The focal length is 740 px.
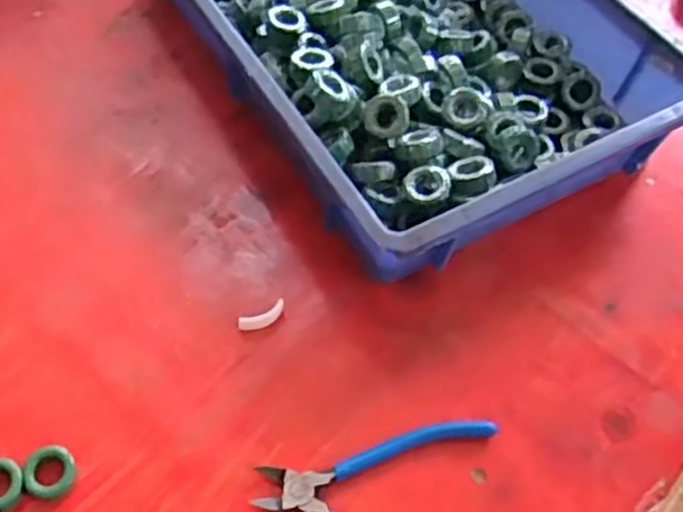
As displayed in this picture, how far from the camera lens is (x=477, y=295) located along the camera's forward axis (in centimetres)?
52.7

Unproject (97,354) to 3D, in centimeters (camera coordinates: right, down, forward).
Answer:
(-16.6, 6.7, 48.4)

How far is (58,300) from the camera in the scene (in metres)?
0.502

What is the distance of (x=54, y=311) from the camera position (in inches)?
19.56

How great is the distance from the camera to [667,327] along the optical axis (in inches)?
20.74

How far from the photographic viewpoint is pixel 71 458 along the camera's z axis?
434 millimetres

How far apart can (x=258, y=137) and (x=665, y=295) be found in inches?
12.60

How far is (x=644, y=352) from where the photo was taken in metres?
0.516

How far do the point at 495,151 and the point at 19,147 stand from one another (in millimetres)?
364

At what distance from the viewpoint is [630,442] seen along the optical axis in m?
0.484

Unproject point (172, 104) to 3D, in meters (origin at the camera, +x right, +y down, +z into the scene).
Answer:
(-0.141, -0.124, 0.598)

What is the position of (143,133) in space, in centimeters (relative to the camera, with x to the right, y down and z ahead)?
(-16.0, -9.8, 58.0)

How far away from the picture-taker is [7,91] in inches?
23.41

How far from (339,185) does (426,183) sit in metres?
0.065

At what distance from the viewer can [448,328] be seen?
1.680 feet
